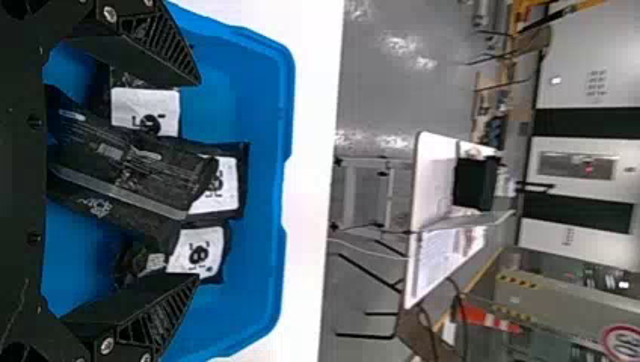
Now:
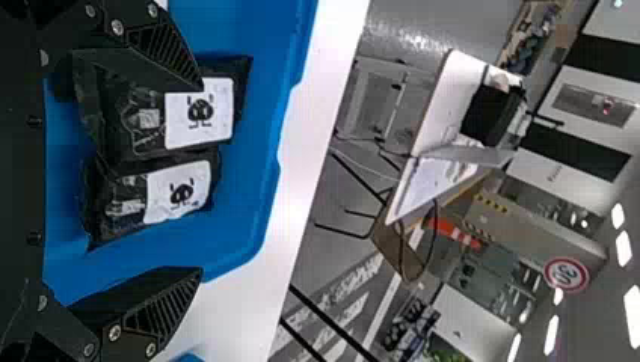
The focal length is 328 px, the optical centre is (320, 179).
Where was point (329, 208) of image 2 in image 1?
[348, 313]
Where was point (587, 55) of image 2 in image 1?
[550, 124]
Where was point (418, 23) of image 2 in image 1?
[390, 124]
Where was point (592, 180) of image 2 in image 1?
[608, 236]
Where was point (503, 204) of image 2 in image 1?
[529, 279]
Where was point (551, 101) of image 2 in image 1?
[535, 169]
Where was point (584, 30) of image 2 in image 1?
[538, 106]
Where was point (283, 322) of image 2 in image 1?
out of view
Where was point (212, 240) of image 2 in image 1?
[231, 316]
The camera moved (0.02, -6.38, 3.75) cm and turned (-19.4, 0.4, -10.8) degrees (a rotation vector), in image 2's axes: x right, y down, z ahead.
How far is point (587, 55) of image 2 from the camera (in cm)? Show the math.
Same point in image 1: (550, 124)
Lens distortion: small
With the camera's turn undone = (550, 124) rotated by (19.4, -0.4, 10.8) degrees = (587, 51)
Parallax in y = 51 - 55 = -4 px, too small to triangulate
Depth by eye: about 712.4 cm
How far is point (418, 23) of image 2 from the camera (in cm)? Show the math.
Same point in image 1: (390, 124)
Lens distortion: small
With the camera's turn undone = (390, 124) rotated by (19.4, -0.4, 10.8) degrees = (417, 15)
Parallax in y = 15 - 23 = -8 px, too small to triangulate
Depth by eye: about 218.4 cm
